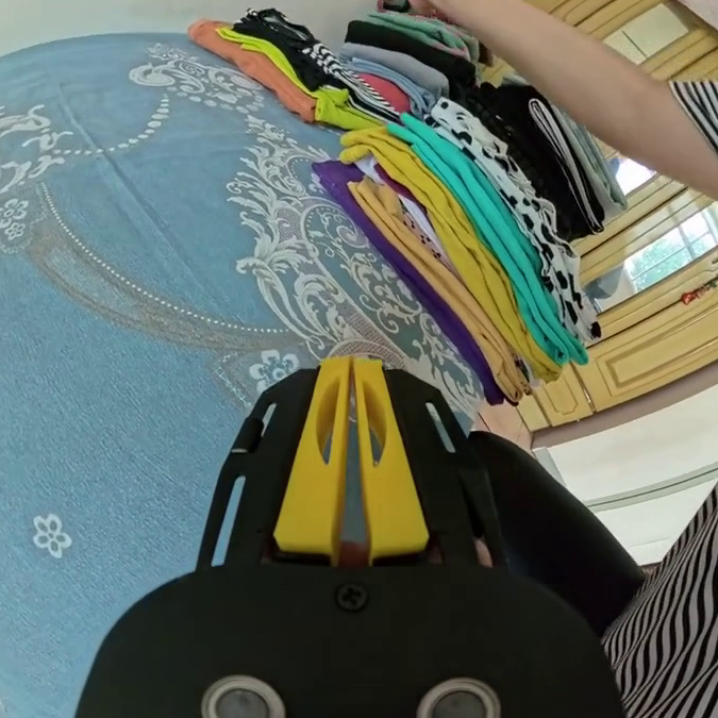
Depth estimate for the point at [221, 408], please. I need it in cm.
Roughly 20.4 cm from the viewpoint.
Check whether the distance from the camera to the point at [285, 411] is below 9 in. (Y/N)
Y
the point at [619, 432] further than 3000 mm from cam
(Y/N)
N
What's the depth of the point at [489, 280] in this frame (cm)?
That's 37.1 cm.
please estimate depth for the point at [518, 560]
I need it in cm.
Approximately 25.9 cm.
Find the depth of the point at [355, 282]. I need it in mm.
Close to 348 mm.
